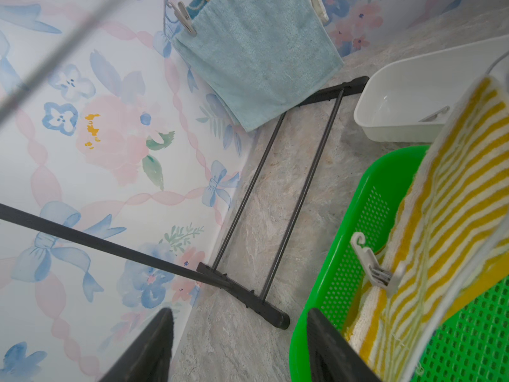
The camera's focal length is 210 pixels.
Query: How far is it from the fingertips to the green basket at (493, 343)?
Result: roughly 353 mm
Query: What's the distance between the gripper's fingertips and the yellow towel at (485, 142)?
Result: roughly 195 mm
